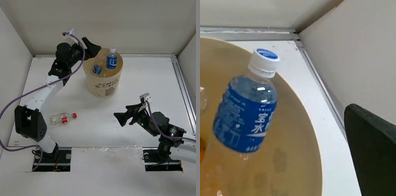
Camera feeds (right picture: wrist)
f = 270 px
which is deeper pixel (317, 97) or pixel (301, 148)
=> Pixel (317, 97)
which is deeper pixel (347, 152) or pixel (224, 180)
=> Pixel (347, 152)
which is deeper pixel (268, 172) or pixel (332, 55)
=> Pixel (332, 55)
